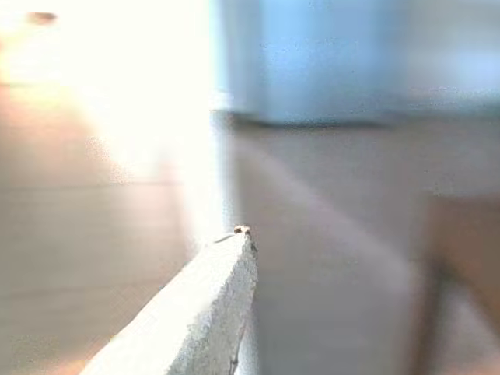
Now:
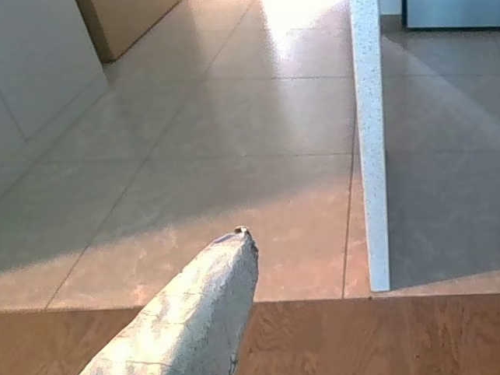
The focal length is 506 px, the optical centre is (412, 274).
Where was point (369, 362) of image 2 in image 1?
out of view
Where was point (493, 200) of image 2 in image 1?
[365, 320]
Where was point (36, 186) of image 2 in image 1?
out of view
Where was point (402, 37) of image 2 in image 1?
[255, 135]
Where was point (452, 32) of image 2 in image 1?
[307, 129]
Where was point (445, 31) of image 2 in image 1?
[300, 128]
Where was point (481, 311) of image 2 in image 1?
out of view
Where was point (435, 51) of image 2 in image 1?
[291, 151]
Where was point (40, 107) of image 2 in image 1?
out of view
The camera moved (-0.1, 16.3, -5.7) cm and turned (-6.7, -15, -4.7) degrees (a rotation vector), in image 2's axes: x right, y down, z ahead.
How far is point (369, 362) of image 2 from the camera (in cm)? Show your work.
Same point in image 1: out of view, so can't triangulate
Depth ≈ 92.7 cm
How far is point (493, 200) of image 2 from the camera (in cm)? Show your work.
Same point in image 1: (365, 320)
Lens distortion: small
Corrected for the turn = (365, 320) rotated by (6.7, 15, 4.7) degrees = (497, 262)
Parallax in y = 262 - 200 = 62 px
Pixels from centre = 262 - 274 = -12 px
Depth = (focal length · move down - pixels from centre · move ahead) / parallax = (506 · 16.3 - (-12) · (-5.7)) / 62 = (8247.8 - 68.4) / 62 = 8179.4 / 62 = 131.9 cm
